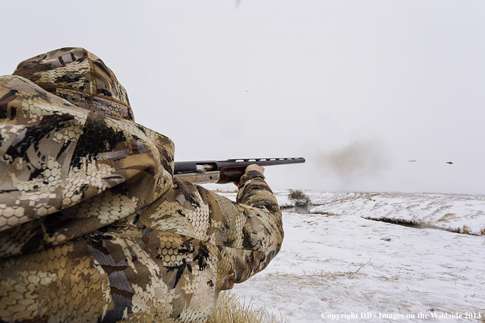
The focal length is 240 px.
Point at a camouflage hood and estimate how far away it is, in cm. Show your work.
Location: (78, 81)
Opposite edges: (25, 60), (129, 103)
Size in the image = √((129 − 25)² + (103 − 60)²) = 113 px
Actual size ≈ 27.0 cm
Depth = focal length × actual size ÷ size in the image = 240 × 27.0 ÷ 113 = 57.3 cm
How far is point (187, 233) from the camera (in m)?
0.556
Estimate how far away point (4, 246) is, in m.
0.375
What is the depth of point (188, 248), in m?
0.556
